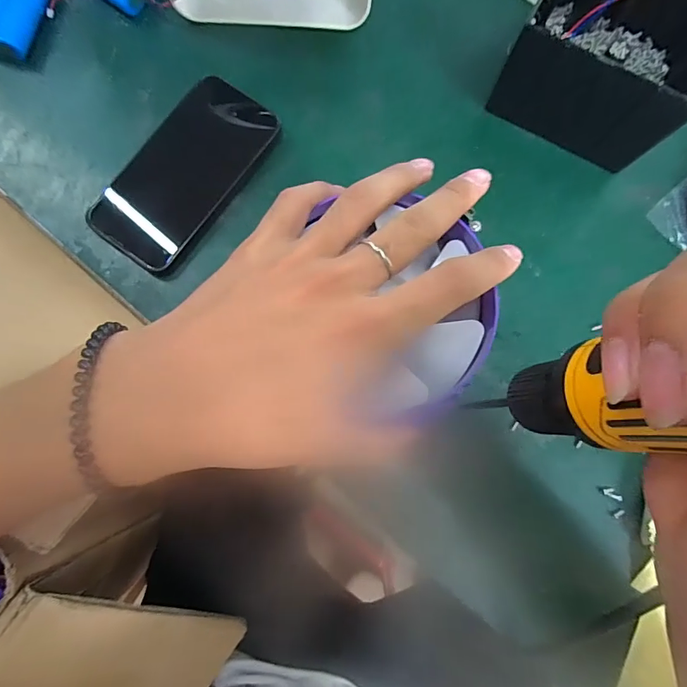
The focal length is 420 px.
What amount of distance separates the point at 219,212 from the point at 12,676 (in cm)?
29.3

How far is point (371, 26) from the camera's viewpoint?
331mm

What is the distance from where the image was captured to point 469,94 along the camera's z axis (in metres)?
0.33

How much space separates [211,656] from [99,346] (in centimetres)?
28.7

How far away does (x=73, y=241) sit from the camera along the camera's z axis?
0.29m

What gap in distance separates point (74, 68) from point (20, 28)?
0.04m

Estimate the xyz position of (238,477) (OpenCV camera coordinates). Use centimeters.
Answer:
(-15.7, 20.0, 62.7)

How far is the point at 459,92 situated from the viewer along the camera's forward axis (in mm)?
332

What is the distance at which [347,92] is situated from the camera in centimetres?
33.4

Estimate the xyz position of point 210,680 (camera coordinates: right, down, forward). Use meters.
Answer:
(-0.101, 0.255, 0.318)

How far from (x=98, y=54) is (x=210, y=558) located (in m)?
0.58

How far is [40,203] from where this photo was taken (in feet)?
0.98

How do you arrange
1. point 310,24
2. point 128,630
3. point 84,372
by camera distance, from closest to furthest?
point 84,372 → point 128,630 → point 310,24

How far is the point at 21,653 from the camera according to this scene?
21.5 centimetres

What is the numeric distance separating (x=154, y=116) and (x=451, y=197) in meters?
0.26

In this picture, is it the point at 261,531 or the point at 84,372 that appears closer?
the point at 84,372

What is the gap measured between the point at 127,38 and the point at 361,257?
30.8 cm

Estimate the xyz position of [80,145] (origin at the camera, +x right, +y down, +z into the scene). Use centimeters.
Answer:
(-19.7, -14.8, 30.9)

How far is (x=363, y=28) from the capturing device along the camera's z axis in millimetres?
332

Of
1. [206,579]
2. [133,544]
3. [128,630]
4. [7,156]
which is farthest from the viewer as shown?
[206,579]

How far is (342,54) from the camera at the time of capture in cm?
33.4

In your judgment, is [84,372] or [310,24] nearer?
[84,372]

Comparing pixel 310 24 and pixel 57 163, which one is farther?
pixel 310 24
